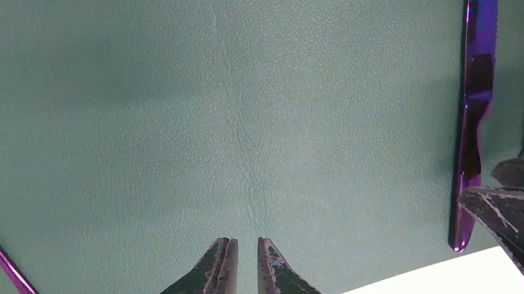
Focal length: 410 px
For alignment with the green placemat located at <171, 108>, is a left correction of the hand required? yes
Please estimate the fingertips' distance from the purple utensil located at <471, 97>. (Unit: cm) 18.0
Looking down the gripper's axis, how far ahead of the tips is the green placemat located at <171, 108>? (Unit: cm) 10.1
